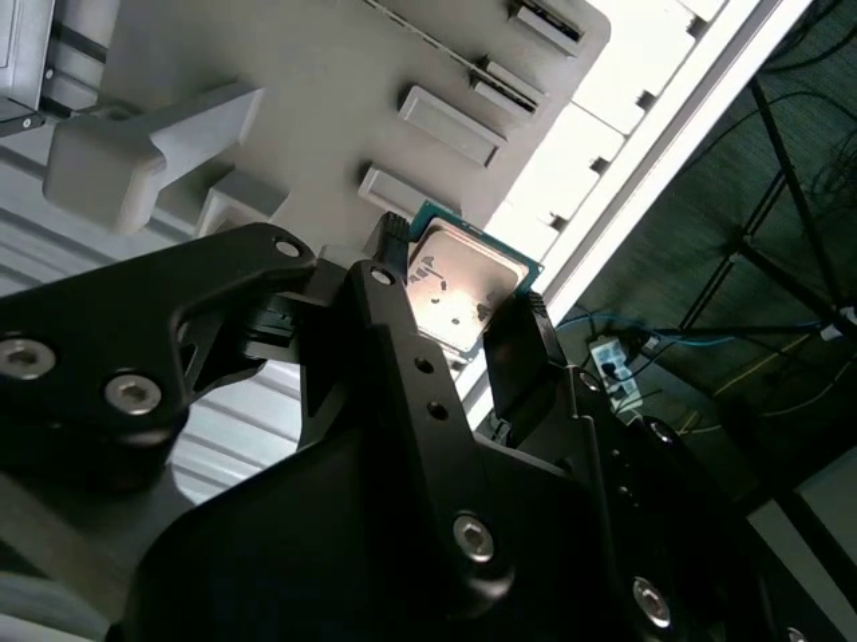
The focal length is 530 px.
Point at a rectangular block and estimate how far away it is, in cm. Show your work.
Pixel: (423, 110)
Edges: (404, 99), (495, 154)
Apparent span = sqrt((495 - 404)^2 + (154 - 99)^2) = 106 px
Real span: about 5.5 cm
Depth = focal length * real span / apparent span = 530 * 5.5 / 106 = 27.5 cm
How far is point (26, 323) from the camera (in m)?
0.064
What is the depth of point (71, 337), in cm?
6.6
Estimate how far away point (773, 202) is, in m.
1.114
